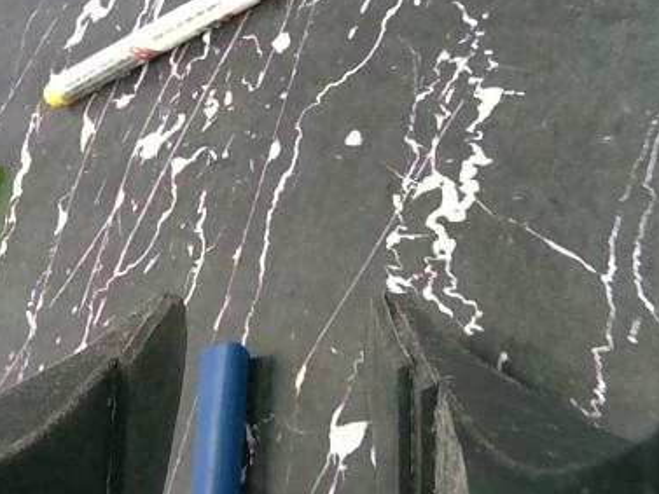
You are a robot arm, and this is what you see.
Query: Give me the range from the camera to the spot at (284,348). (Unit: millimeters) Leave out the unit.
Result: 184
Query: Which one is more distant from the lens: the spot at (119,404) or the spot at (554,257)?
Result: spot at (554,257)
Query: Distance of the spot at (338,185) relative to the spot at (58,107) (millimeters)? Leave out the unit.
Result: 146
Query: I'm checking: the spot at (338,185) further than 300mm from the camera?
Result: No
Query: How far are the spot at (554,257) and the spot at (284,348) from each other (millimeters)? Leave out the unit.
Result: 69
